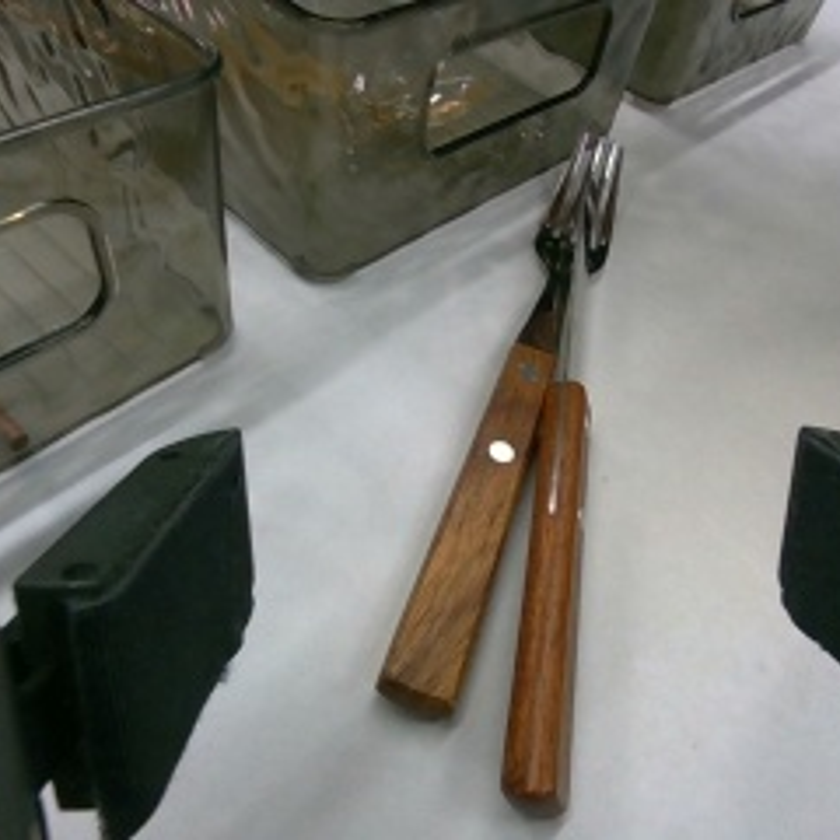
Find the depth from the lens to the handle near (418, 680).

About 5.7 inches.

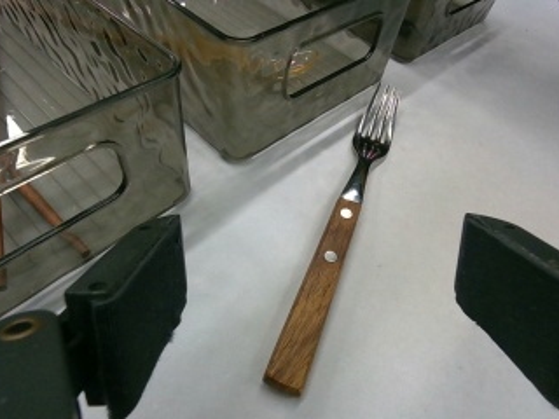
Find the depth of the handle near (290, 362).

About 5.8 inches.

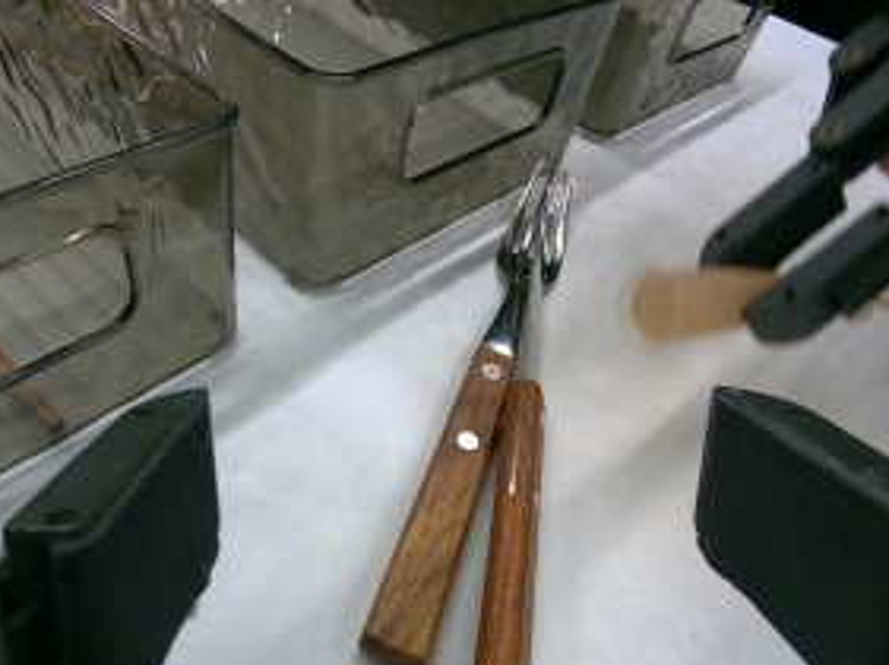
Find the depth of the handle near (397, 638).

About 6.0 inches.

